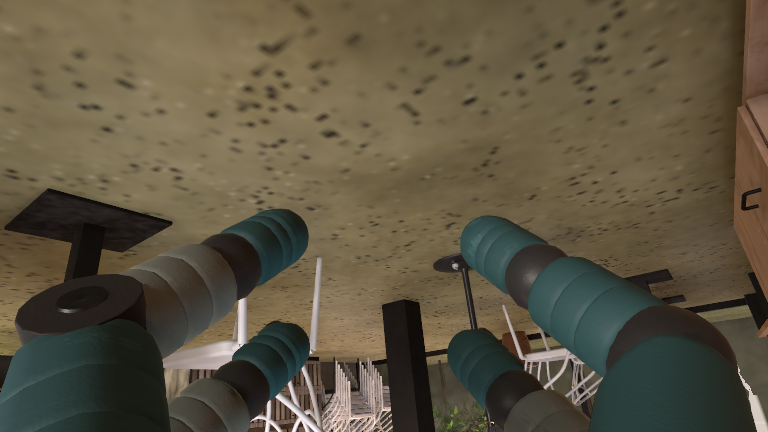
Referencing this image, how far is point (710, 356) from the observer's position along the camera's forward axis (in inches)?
2.45

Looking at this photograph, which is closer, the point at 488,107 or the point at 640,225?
the point at 488,107

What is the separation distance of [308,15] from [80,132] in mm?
670

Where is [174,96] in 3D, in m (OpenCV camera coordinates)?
(-0.468, -0.267, 0.966)

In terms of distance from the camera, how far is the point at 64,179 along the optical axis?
48.67 inches

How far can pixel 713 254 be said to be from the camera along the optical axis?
2685 millimetres

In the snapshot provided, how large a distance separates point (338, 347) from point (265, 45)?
15.179ft

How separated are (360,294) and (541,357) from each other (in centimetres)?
150.5

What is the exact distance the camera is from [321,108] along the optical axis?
105.1cm

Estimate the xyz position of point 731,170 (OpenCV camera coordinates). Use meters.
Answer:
(1.275, -0.167, 1.587)

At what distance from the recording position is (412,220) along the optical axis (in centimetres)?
174.7

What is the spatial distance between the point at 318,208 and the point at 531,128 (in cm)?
77.1

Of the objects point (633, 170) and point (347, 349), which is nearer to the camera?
point (633, 170)

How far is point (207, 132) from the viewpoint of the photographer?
1097 millimetres

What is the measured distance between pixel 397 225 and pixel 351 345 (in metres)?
3.577

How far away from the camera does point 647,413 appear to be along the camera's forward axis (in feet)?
0.174

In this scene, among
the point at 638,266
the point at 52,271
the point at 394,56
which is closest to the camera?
the point at 394,56

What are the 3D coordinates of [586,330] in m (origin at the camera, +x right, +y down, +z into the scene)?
(0.037, 0.021, 0.079)

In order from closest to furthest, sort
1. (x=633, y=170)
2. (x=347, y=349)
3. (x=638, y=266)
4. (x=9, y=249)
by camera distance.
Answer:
(x=633, y=170)
(x=9, y=249)
(x=638, y=266)
(x=347, y=349)

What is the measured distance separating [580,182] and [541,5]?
88.7cm

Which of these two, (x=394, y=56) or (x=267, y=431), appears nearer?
(x=394, y=56)

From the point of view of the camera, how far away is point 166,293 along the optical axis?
0.078 meters

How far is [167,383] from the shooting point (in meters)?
4.442
